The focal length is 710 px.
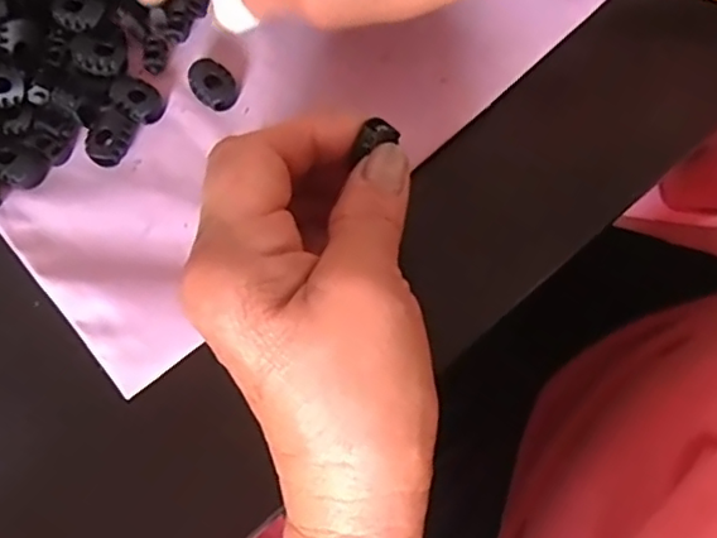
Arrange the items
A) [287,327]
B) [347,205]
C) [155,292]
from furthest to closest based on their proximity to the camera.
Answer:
[155,292] → [347,205] → [287,327]

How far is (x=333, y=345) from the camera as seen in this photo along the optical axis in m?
0.191

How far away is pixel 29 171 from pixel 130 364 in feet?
0.301

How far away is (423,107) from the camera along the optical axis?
0.296m

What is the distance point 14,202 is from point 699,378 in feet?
0.950

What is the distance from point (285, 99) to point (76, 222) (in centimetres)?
9.9

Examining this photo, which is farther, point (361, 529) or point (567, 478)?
point (567, 478)

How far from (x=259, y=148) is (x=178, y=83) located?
10.7 cm

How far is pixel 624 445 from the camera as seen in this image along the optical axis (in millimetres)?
302

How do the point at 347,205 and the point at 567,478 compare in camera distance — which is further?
the point at 567,478

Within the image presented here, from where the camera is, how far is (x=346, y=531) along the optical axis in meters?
0.201

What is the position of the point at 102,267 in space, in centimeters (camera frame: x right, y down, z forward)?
(-9.8, -0.1, 27.3)

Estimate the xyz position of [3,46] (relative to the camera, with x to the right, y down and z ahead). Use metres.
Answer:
(-0.143, -0.090, 0.285)

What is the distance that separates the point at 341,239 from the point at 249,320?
0.037m

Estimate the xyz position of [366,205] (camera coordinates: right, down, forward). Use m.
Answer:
(0.003, -0.020, 0.222)

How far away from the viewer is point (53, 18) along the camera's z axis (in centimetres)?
29.3

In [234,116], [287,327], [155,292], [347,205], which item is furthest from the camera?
[234,116]

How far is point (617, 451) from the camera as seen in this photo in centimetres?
30.2

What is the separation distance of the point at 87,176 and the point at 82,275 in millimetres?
44

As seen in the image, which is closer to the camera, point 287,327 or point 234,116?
point 287,327

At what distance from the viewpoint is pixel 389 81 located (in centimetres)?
29.7

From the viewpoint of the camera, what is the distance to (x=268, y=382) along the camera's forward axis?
196 millimetres

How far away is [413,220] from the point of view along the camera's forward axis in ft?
0.964
